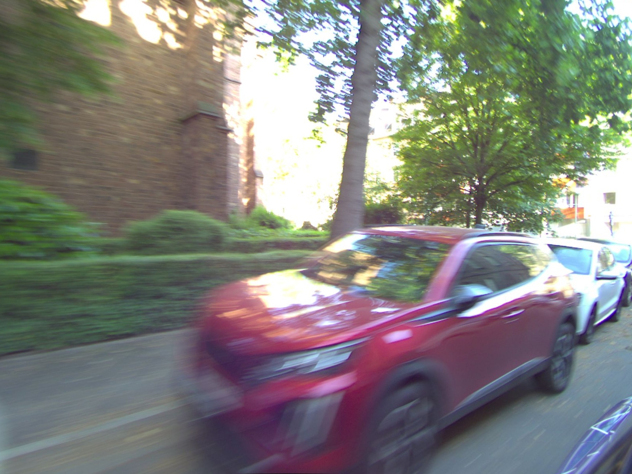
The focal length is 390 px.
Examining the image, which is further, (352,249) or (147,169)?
(147,169)

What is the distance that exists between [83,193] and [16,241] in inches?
286

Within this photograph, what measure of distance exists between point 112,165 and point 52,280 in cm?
856

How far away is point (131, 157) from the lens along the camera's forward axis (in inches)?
473

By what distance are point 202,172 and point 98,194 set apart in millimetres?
3167

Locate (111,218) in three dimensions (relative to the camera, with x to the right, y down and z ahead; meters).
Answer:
(-6.28, -0.56, 11.64)

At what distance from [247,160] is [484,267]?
24353 millimetres

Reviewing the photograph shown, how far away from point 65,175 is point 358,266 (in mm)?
10640

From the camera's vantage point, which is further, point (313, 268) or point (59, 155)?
point (59, 155)

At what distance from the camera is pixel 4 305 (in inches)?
167

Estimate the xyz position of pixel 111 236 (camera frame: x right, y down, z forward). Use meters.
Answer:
(-4.30, 0.00, 7.98)

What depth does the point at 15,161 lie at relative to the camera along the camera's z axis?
990 cm

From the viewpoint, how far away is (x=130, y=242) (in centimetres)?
651

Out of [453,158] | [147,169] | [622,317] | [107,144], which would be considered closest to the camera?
[622,317]

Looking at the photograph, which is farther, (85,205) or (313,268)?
(85,205)

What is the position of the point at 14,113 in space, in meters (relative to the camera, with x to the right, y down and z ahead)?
(-4.12, -1.63, 5.07)

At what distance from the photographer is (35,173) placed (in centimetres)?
1023

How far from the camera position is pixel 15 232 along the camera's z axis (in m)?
4.45

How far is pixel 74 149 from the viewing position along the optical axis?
10894 millimetres

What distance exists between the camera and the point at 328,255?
367 centimetres

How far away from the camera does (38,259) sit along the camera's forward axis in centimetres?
453

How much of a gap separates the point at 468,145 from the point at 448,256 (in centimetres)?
1495

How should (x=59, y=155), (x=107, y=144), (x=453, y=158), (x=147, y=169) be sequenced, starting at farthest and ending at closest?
(x=453, y=158) → (x=147, y=169) → (x=107, y=144) → (x=59, y=155)
